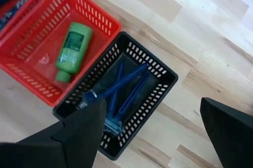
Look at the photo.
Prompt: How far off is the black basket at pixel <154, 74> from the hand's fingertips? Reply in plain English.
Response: The distance separating the black basket at pixel <154, 74> from the fingertips is 7.5 in.

